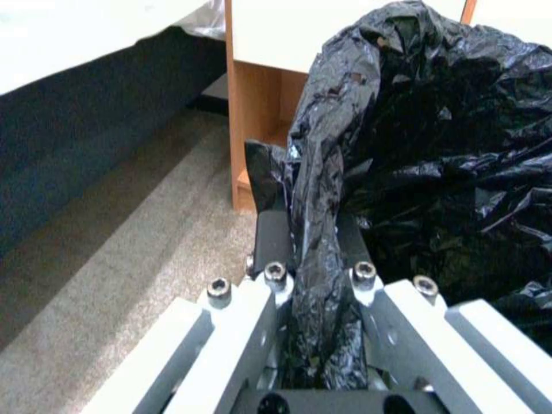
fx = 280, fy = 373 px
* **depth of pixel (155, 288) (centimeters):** 54.4
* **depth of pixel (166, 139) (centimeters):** 90.1
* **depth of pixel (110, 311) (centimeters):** 50.6
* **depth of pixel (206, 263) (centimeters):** 59.0
